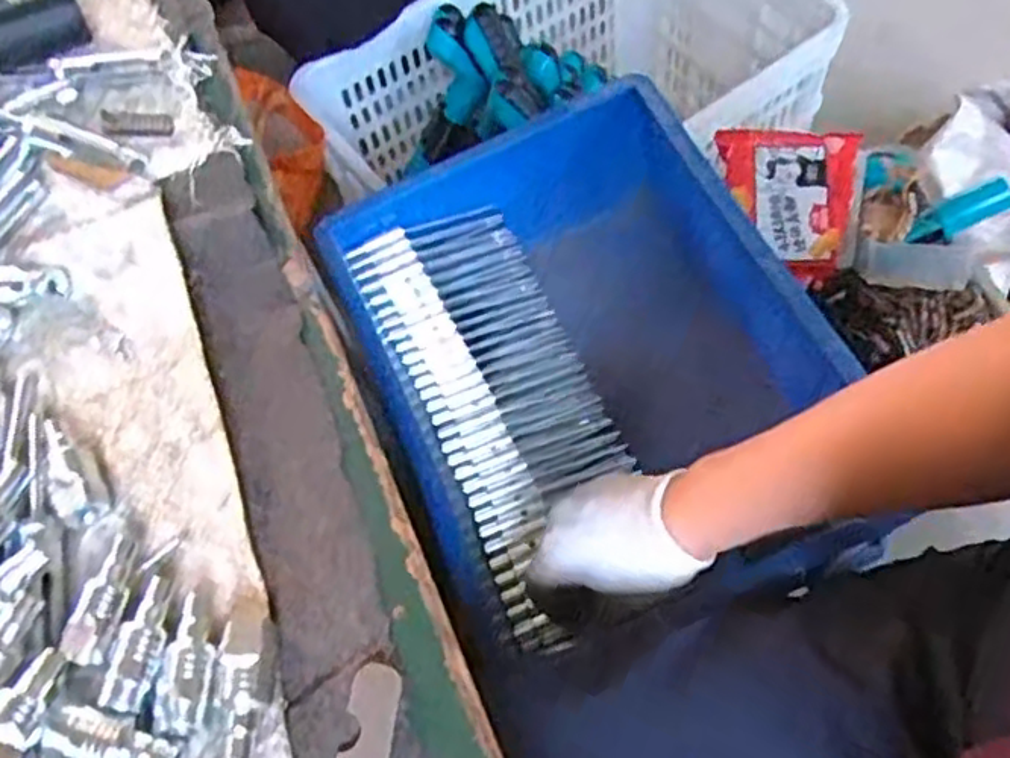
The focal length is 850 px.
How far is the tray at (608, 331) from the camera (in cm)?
62.8
